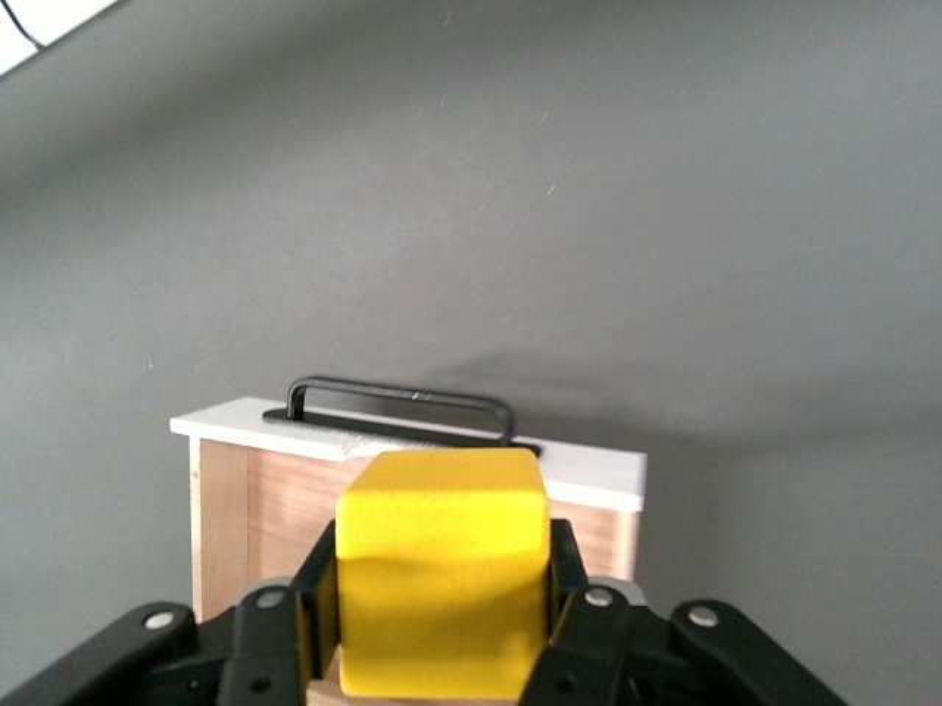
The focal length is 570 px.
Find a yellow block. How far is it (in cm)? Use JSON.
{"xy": [443, 530], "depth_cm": 13.1}
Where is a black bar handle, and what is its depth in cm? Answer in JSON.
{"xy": [489, 405], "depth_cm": 45.7}
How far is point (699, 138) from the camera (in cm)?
42.2
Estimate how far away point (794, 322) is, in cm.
42.6
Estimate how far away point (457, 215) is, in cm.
48.7
